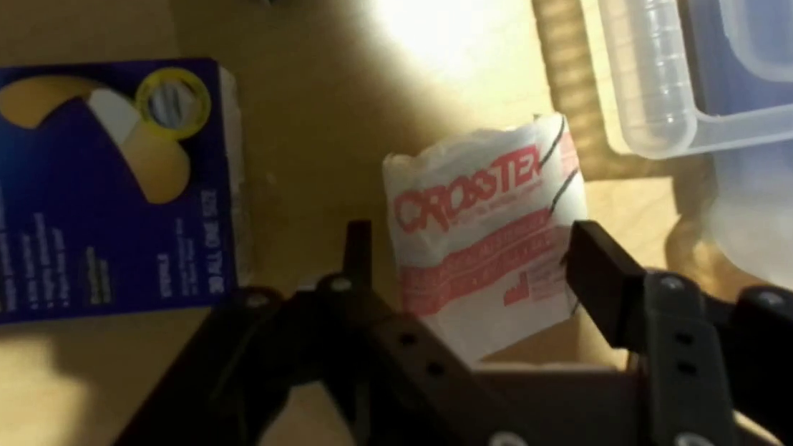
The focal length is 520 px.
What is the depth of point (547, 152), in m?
0.163
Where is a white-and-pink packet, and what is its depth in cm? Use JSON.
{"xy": [483, 202], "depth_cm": 15.6}
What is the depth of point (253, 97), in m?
0.178
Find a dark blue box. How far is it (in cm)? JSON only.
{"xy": [69, 196], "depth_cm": 14.4}
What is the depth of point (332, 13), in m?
0.179
